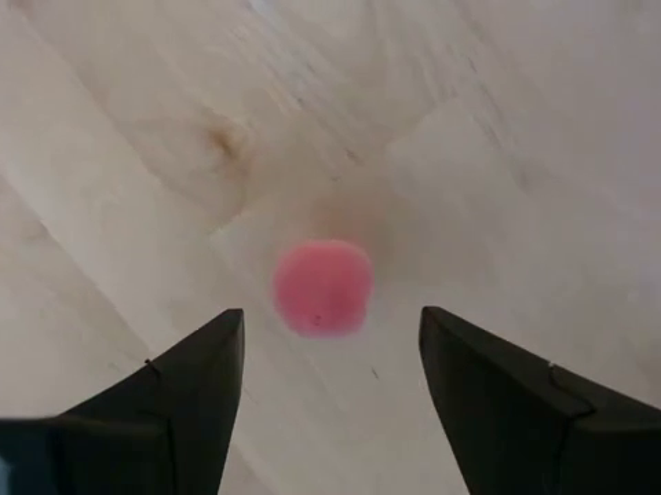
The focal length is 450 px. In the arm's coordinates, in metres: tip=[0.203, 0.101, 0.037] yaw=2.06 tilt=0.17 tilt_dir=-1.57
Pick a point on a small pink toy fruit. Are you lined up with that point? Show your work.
Small pink toy fruit: pixel (324, 270)
Going straight down, the gripper lands at: (338, 278)
Error right in the picture ≈ -0.004 m
Error up in the picture ≈ 0.002 m
Picture right, in the arm's axes = (cos(yaw), sin(yaw)) = (cos(2.06), sin(2.06)) = (-0.470, 0.883)
Picture up, in the arm's axes = (-sin(yaw), cos(yaw)) = (-0.883, -0.470)
Move = error right · picture right + error up · picture up = -0.004 · (-0.470, 0.883) + 0.002 · (-0.883, -0.470) = (0.000, -0.004) m
New position = tip + move = (0.203, 0.101) + (0.000, -0.004) = (0.203, 0.097) m
Length of the move = √(0.000² + (-0.004)²) = 0.004 m
Lined up (within 0.02 m)? 0.004 < 0.02, so yes
